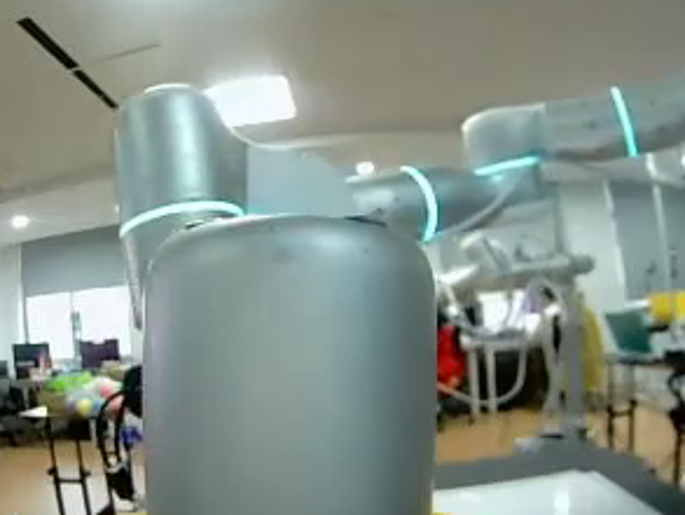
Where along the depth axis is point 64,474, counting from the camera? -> That's 292.8 centimeters.
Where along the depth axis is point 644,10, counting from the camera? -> That's 231.9 centimeters.
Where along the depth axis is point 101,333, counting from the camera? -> That's 486.4 centimeters.
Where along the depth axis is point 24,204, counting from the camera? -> That's 410.1 centimeters.
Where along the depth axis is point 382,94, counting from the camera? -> That's 345.8 centimeters.
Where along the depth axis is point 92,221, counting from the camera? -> That's 497.1 centimeters.
